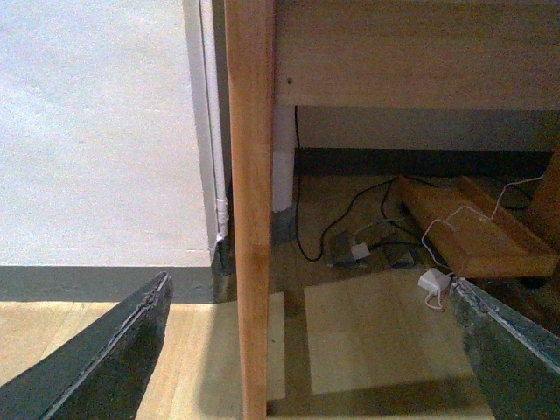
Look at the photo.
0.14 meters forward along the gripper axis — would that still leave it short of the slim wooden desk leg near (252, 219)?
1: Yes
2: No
1
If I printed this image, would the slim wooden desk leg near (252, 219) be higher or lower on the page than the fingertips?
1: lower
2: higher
2
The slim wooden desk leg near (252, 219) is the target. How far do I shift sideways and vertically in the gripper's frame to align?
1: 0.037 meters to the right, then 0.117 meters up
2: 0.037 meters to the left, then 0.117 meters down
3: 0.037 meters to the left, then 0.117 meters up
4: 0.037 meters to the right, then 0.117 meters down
2
